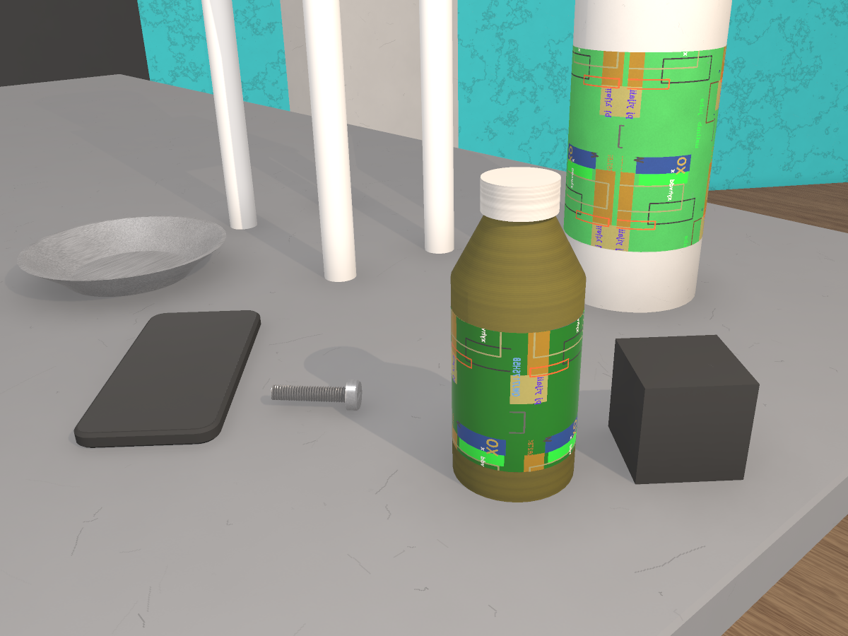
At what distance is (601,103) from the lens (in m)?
0.459

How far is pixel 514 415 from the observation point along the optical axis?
1.019ft

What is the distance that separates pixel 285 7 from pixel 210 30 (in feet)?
3.067

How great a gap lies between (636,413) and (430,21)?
328mm

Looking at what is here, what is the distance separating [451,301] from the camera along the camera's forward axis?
1.035 ft

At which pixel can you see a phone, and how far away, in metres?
(172, 381), 0.412 metres

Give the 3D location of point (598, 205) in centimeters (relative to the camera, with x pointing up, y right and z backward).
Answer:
(6.8, 10.6, -48.1)

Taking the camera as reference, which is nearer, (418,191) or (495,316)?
(495,316)

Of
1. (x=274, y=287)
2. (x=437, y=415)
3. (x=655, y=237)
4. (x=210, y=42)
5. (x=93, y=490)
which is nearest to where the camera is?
(x=93, y=490)

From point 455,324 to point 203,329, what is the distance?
0.212 meters

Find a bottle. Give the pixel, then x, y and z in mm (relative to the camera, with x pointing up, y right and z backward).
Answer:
(516,342), at (-9, 35, -298)

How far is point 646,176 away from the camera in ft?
1.517

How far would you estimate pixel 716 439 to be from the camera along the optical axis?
0.329 m

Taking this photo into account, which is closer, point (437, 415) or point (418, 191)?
point (437, 415)

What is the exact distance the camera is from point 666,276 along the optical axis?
1.607 feet

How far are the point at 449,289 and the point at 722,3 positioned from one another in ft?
0.773

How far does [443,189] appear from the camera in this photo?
58.6 cm

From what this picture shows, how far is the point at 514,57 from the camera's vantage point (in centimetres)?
304.7

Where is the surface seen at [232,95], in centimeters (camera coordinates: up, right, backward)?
(17.6, -15.1, -62.9)
